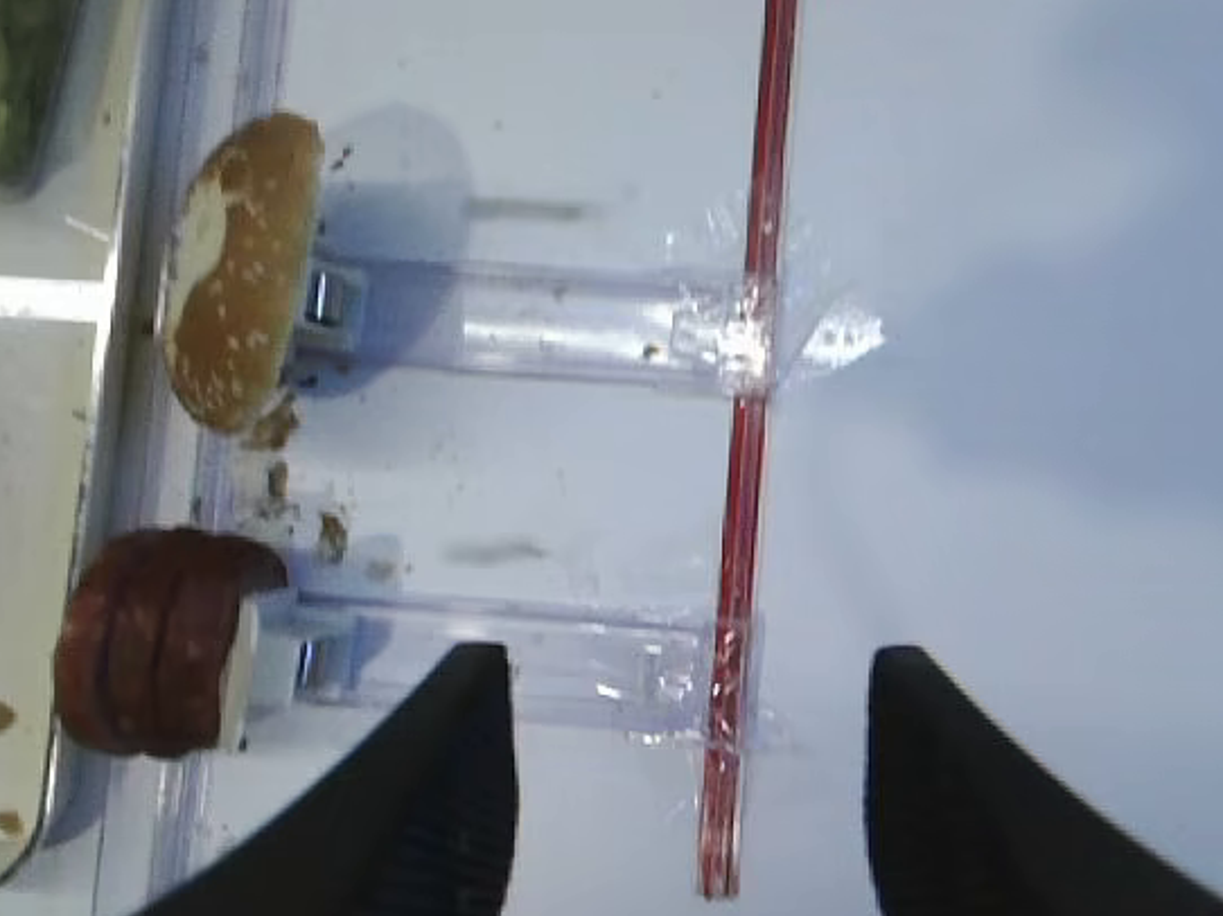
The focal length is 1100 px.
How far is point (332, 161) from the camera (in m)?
0.35
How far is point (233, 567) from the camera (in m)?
0.30
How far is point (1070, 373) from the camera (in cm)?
33.4
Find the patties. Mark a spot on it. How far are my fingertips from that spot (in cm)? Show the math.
Where the fingertips would meet: at (690, 731), depth ≈ 11.9 cm
Patties: at (156, 639), depth ≈ 28.6 cm
Forward = object depth − fingertip depth = 28.6 − 11.9 = 16.7 cm
Right of the fingertips ≈ -13.8 cm
Down from the fingertips ≈ 2.2 cm
Total distance = √(forward² + right² + down²) = √(16.7² + (-13.8)² + 2.2²) = 21.8 cm
